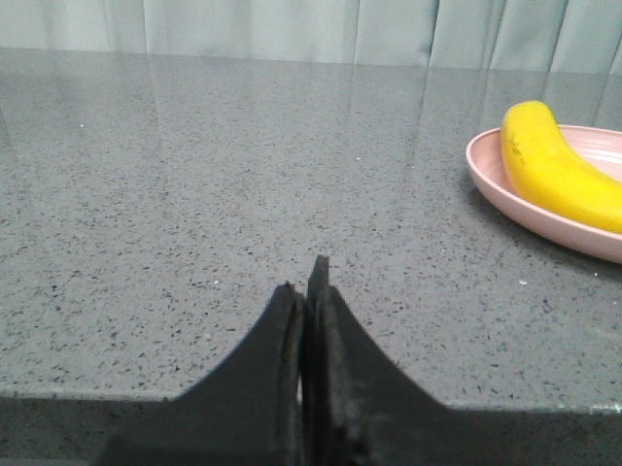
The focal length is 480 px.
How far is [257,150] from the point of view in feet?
1.310

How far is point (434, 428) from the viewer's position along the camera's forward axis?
0.061m

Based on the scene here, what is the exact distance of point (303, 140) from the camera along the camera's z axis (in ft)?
1.403

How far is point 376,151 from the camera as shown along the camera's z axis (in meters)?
0.410

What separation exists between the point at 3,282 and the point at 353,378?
0.223 metres

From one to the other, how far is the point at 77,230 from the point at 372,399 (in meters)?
0.254

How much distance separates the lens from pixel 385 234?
288mm

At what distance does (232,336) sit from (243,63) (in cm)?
56.9

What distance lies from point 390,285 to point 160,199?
6.46 inches

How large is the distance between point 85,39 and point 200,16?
0.597ft

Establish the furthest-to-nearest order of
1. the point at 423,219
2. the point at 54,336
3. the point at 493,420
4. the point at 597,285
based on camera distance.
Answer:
1. the point at 423,219
2. the point at 597,285
3. the point at 54,336
4. the point at 493,420

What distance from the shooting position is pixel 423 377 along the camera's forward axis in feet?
0.627

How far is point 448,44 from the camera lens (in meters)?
0.728

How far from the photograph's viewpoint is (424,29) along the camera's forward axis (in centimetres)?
71.8

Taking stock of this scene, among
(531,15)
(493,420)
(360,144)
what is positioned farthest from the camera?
(531,15)

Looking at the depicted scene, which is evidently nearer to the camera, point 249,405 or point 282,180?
point 249,405

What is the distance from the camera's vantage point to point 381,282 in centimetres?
24.5

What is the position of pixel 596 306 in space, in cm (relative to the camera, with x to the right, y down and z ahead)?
(13.9, 4.7, 23.5)

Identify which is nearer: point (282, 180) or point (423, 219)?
point (423, 219)

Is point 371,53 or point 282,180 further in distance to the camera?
point 371,53

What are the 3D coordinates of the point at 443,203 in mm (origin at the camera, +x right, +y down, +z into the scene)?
(90, -6, 328)

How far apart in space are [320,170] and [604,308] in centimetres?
20.8

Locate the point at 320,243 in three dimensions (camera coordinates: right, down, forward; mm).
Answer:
(5, 18, 276)
